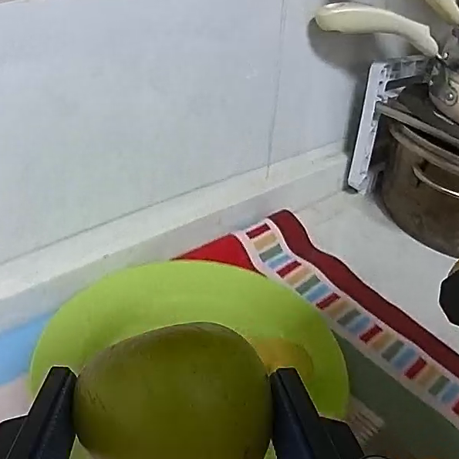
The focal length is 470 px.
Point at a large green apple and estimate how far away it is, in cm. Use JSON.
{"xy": [170, 406], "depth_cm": 9.4}
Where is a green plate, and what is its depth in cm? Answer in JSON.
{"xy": [153, 295], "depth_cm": 38.2}
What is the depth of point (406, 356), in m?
0.345
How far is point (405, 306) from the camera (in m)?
0.393
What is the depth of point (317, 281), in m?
0.415
